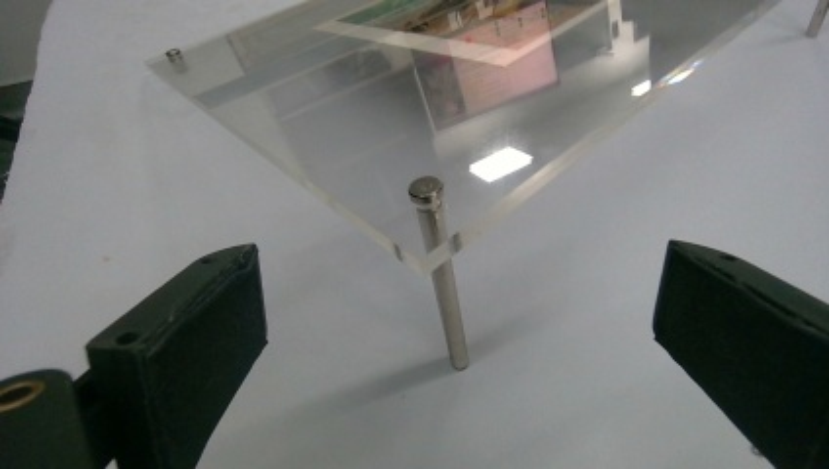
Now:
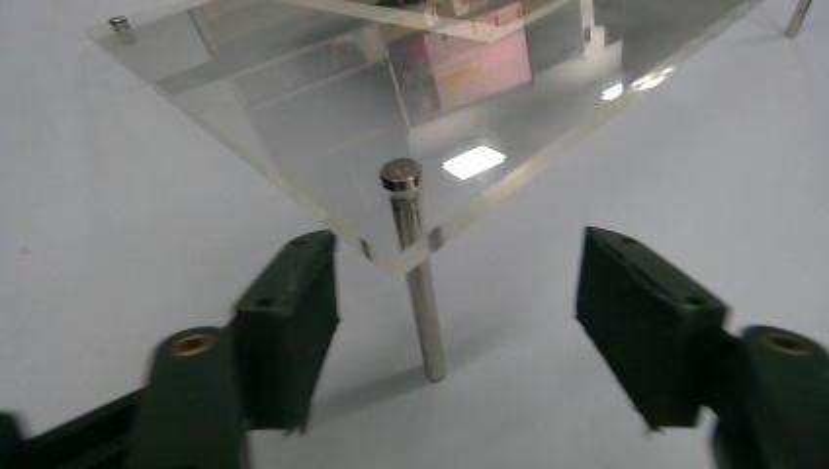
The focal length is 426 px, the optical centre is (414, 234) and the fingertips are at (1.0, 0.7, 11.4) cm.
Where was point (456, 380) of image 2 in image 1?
[481, 369]
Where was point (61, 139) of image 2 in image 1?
[129, 159]
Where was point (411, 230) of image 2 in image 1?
[435, 235]
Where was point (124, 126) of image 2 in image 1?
[181, 145]
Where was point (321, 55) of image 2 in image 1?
[348, 64]
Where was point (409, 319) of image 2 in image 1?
[436, 313]
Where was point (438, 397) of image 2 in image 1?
[463, 386]
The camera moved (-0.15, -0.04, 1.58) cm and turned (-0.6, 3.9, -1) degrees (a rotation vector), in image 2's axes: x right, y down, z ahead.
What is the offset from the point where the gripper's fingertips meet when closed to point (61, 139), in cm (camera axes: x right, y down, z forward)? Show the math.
Same point in image 1: (129, 159)
Lens distortion: small
With the camera's turn undone = (129, 159) rotated by (0.6, -3.9, 1) degrees = (86, 145)
Disparity in x = 86 - 61 = 25 px
Pixels from centre = 86 - 414 = -328 px
Depth = (focal length · move right - pixels from centre · move ahead) / disparity = (426 · (-0.15) - (-328) · 1.58) / 25 = (-63.9 - (-518.24)) / 25 = 454.34 / 25 = 18.2 cm
Right of the camera ≈ -15.3 cm
Down from the camera ≈ -4.1 cm
From the fingertips = (right, down, depth) - fingertips = (-15.3, -4.1, 18.2) - (1.0, 0.7, 11.4) = (-16.3, -4.8, 6.8) cm
Between the fingers? no
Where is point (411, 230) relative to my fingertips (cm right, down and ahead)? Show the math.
Same point in image 1: (435, 235)
Lens distortion: small
With the camera's turn undone = (435, 235) rotated by (0.6, -3.9, 1) degrees = (406, 231)
Disparity in x = 406 - 411 = -5 px, too small to triangulate
Depth by eye ≈ 8.2 cm
Right of the camera = (x - centre x) · depth / focal length = (411 - 414) · 8.2 / 426 = -0.1 cm
Down from the camera = (y - centre y) · depth / focal length = (230 - 234) · 8.2 / 426 = -0.1 cm
From the fingertips = (right, down, depth) - fingertips = (-0.1, -0.1, 8.2) - (1.0, 0.7, 11.4) = (-1.1, -0.8, -3.2) cm
Between the fingers? maybe
